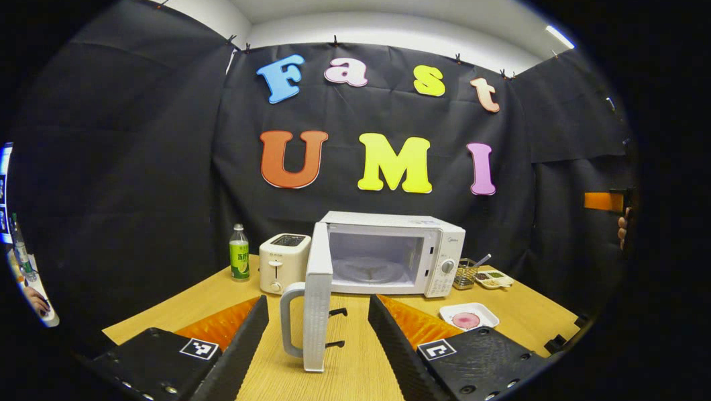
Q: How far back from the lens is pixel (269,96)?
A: roughly 907 millimeters
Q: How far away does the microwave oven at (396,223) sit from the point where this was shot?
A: roughly 605 millimeters
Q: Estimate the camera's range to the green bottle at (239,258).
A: roughly 548 millimeters
